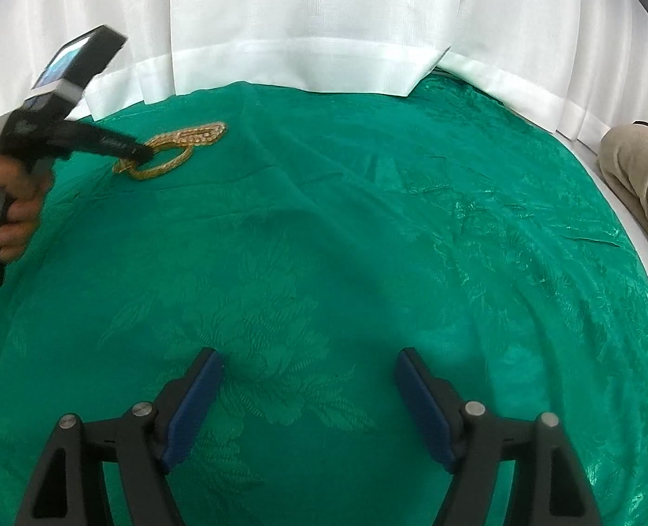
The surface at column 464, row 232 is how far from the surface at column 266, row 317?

120 millimetres

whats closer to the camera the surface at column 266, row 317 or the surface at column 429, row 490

the surface at column 429, row 490

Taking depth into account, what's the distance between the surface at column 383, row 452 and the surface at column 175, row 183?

205 millimetres

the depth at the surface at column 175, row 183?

183 millimetres

